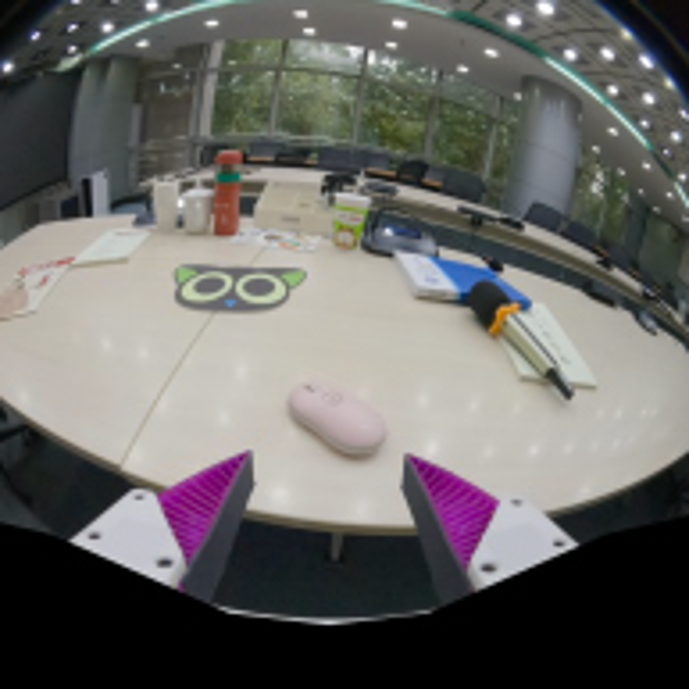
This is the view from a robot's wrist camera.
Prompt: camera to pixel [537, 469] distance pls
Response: 289mm

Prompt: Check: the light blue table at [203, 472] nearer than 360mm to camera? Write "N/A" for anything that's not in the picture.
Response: N/A

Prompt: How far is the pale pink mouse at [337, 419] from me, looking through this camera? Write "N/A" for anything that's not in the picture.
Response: 282mm

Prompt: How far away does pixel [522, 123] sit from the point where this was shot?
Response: 2910mm

